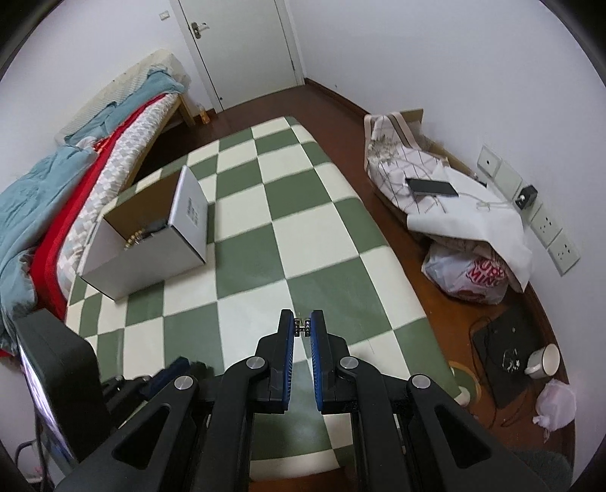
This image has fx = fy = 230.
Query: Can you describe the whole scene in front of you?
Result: I'm looking down at a table with a checked cloth in a room with pale walls, and an open box sits on the table with something inside it. A bed with rumpled covers is on the left, and a closed door is at the back. On the right, along a wall with sockets, there is a cloth-covered pile with a dark flat device on it, plus bags and a mug lower down.
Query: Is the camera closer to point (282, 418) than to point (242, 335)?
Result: Yes.
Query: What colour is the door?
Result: The door is white.
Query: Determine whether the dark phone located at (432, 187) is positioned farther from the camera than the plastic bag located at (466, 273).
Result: Yes.
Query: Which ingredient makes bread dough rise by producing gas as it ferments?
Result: Yeast
